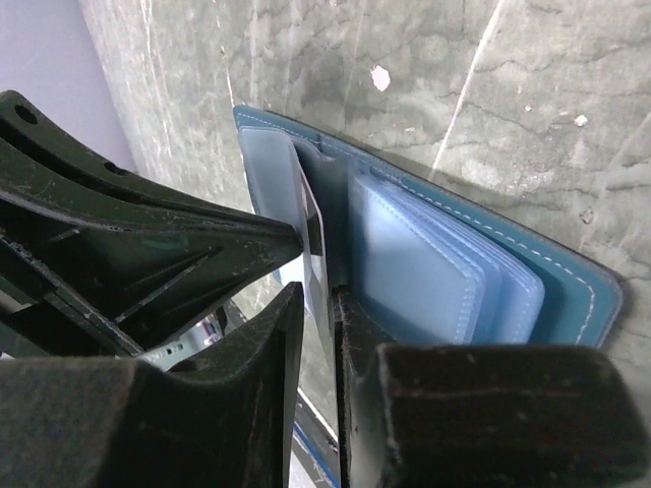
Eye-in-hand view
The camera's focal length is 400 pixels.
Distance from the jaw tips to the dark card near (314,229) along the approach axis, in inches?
Around 0.5in to go.
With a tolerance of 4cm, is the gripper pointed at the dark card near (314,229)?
Yes
